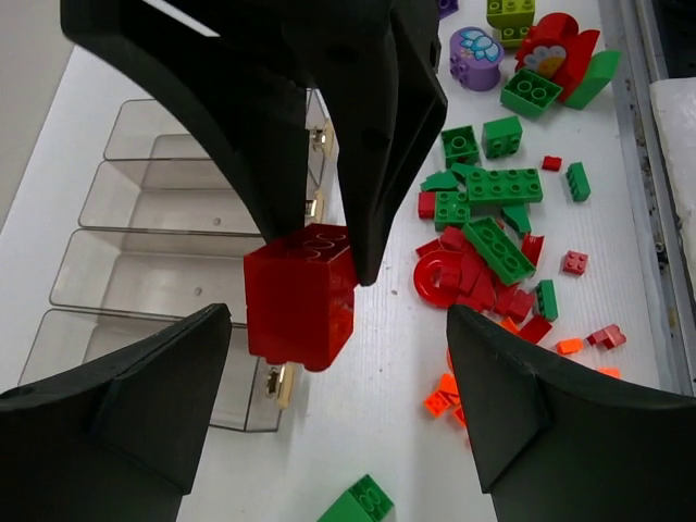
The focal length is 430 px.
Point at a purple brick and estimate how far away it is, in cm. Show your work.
Position in the image: (476, 54)
Endpoints: (477, 27), (477, 90)
Span in pixels = 90 - 27 = 63 px
Actual span ~ 6.3 cm
Distance = focal length * actual span / span in pixels = 430 * 6.3 / 63 = 43.0 cm
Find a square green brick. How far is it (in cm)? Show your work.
Position in the image: (460, 144)
Endpoints: (445, 149), (476, 144)
Span in pixels = sqrt((476 - 445)**2 + (149 - 144)**2) = 31 px
Actual span ~ 2.9 cm
Distance = focal length * actual span / span in pixels = 430 * 2.9 / 31 = 40.2 cm
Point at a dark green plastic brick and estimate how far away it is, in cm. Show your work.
Position in the image: (576, 176)
Endpoints: (572, 164), (584, 201)
Span in pixels = sqrt((584 - 572)**2 + (201 - 164)**2) = 39 px
Actual span ~ 3.4 cm
Distance = focal length * actual span / span in pixels = 430 * 3.4 / 39 = 37.5 cm
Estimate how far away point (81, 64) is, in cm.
60.3
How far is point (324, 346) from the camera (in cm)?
14.6
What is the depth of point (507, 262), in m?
0.352
